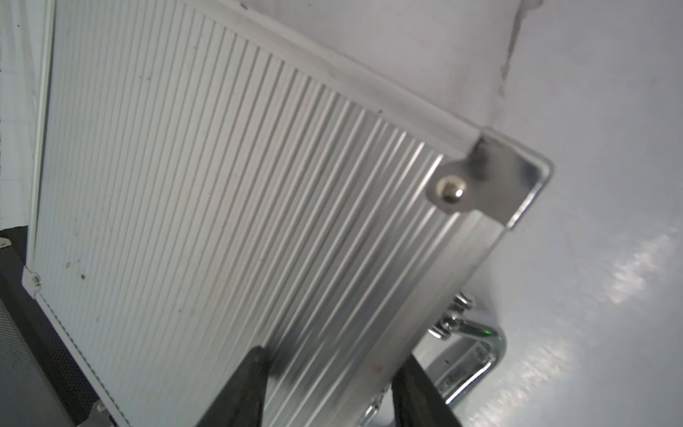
In camera coordinates, pixel (237, 302) has a depth of 96 millimetres.
Looking through the camera, pixel (616, 183) is about 94 millimetres away.
Taking depth into account, pixel (616, 183) and pixel (46, 163) are 250 millimetres apart.
Seen from the camera, of pixel (332, 342) and pixel (46, 163) the further one is pixel (46, 163).
The z-distance from the camera to pixel (339, 376) is 85 millimetres.
distance from pixel (332, 342) to pixel (553, 202) is roughly 92 millimetres
The estimated depth of pixel (553, 202) from the camera is 103 millimetres.
From the look of it, pixel (535, 16) is 95 millimetres from the camera.
